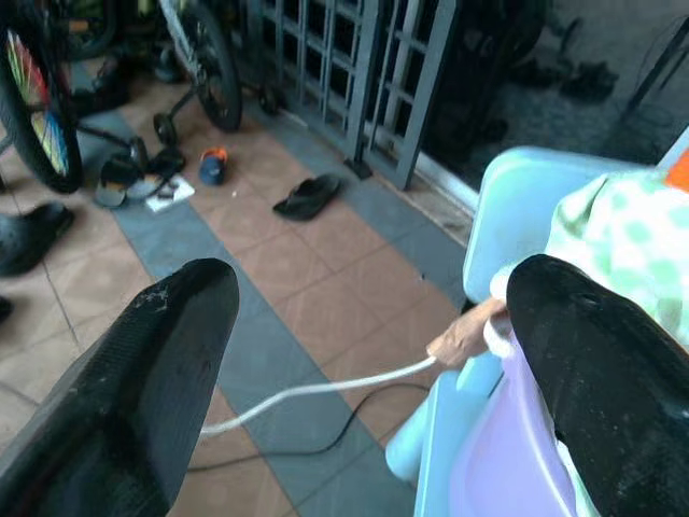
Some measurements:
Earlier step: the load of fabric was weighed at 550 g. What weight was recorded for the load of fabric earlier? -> The load of fabric was recorded at 550 g.
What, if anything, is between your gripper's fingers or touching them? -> Nothing appears to be held between my two black fingers, though the right one is in front of the plastic items and fabric and may be touching them.
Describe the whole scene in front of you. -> I see a tiled floor in brown and grey with shoes and sandals scattered on it, and bicycle wheels near the top left. A metal gate stands beside a dark, reflective surface at the back. On the right there are light blue and purple plastic items with checked green and white fabric, and a pale hose or cord and a dark cable run across the floor.
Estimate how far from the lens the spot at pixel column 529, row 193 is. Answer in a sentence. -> It's 41 cm away.
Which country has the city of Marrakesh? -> Morocco
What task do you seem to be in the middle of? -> Possibly handling laundry
